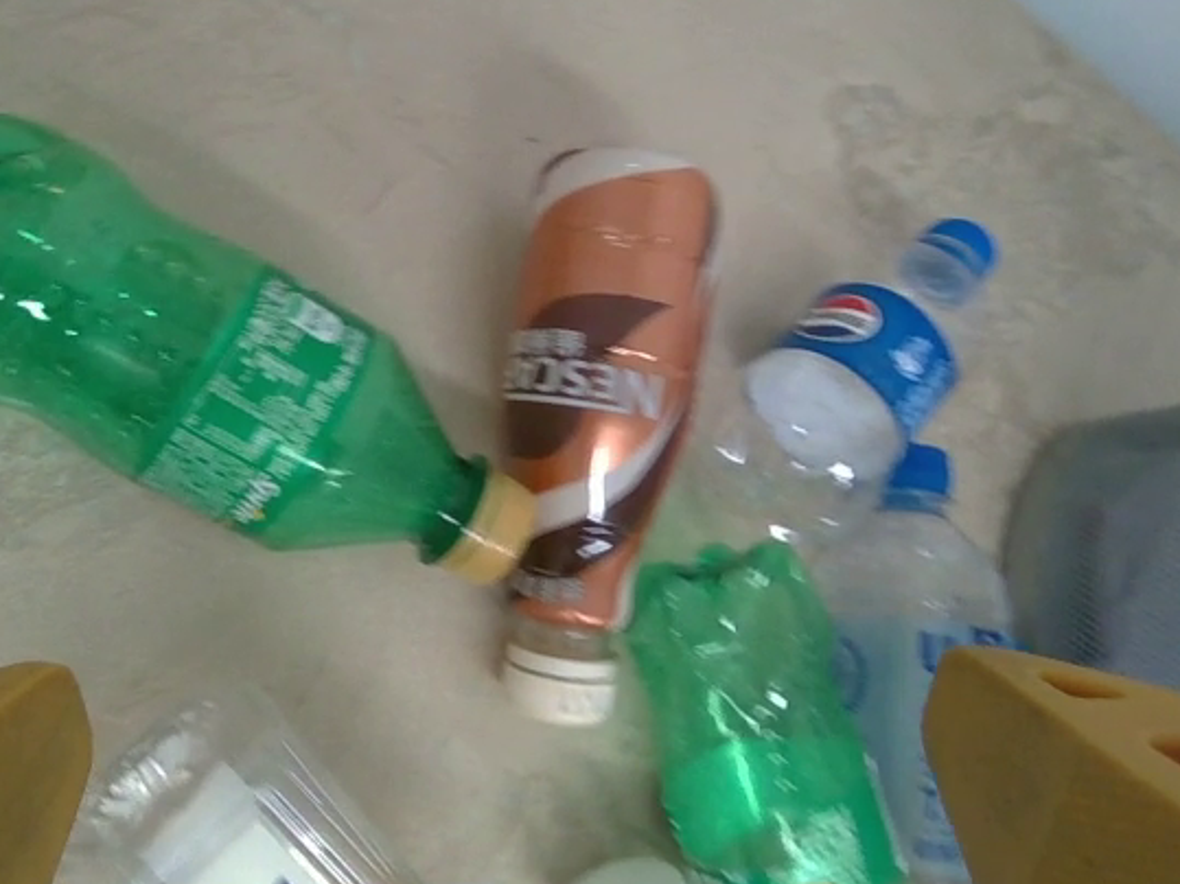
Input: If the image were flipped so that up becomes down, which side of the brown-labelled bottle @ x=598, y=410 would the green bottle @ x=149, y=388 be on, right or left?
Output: left
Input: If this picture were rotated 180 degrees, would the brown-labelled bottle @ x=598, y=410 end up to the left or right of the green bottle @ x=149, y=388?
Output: left
